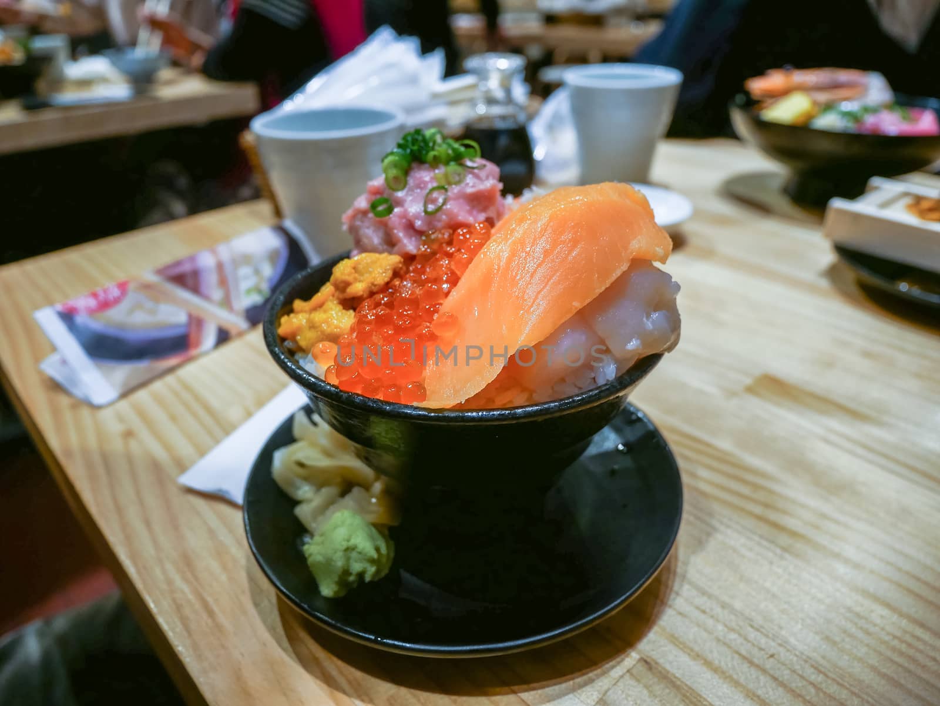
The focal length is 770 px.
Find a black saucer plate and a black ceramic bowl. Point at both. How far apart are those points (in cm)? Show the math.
Black saucer plate: at (493, 555), depth ~ 26.2 cm
Black ceramic bowl: at (453, 434), depth ~ 21.5 cm
Gap across the image ~ 4.8 cm
Depth gap = 26.2 - 21.5 = 4.7 cm
Total distance = sqrt(gap across the image**2 + depth gap**2) = sqrt(4.8**2 + 4.7**2) = 6.7 cm
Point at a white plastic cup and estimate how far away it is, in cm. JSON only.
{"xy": [324, 164], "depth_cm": 42.3}
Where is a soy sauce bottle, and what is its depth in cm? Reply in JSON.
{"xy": [501, 119], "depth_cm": 50.7}
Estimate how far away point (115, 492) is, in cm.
30.5
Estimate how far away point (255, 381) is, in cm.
37.6
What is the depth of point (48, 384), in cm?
37.0
